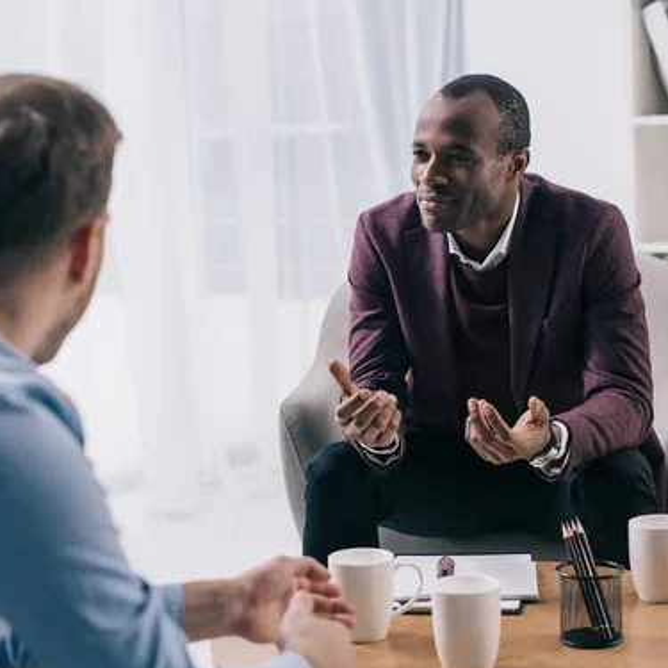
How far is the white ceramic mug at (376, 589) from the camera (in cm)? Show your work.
Edge pixels: (332, 579), (423, 579)
Physical size ≈ 12.1 cm
Size in pixels = 423 − 332 = 91 px
Focal length ≈ 2730 px
Depth = focal length × physical size ÷ size in pixels = 2730 × 12.1 ÷ 91 = 363.0 cm
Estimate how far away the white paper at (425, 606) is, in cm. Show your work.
Edge pixels: (394, 606), (523, 607)
Physical size ≈ 17.7 cm
Size in pixels = √((523 − 394)² + (607 − 606)²) = 129 px
Depth = focal length × physical size ÷ size in pixels = 2730 × 17.7 ÷ 129 = 374.6 cm
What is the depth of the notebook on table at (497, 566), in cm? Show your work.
Edge pixels: (394, 582), (538, 583)
Physical size ≈ 20.4 cm
Size in pixels = √((538 − 394)² + (583 − 582)²) = 144 px
Depth = focal length × physical size ÷ size in pixels = 2730 × 20.4 ÷ 144 = 386.7 cm
